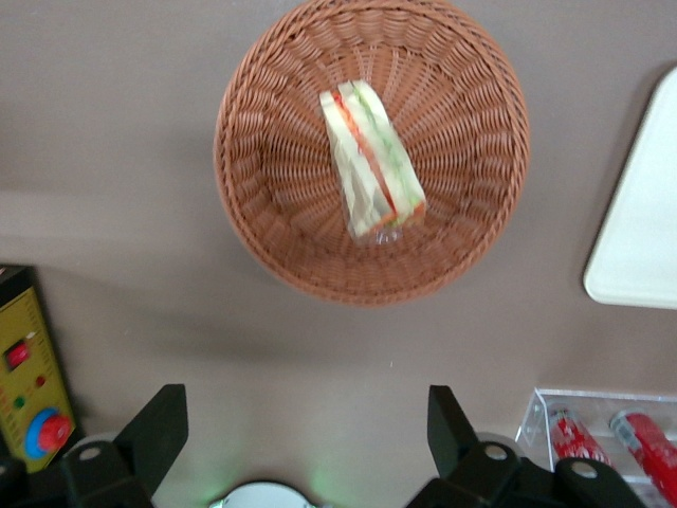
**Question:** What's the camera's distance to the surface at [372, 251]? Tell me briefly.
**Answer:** 46.5 centimeters from the camera.

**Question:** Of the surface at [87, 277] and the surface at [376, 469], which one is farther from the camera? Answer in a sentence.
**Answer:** The surface at [376, 469] lies farther out.

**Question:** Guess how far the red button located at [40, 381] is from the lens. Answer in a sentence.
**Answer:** That's 50.3 centimeters.

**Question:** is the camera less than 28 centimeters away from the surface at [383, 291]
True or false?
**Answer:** false

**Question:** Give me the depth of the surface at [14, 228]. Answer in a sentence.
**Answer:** Its depth is about 47.0 centimeters.

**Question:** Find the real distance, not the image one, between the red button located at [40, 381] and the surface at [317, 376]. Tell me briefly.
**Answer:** approx 34.3 centimeters

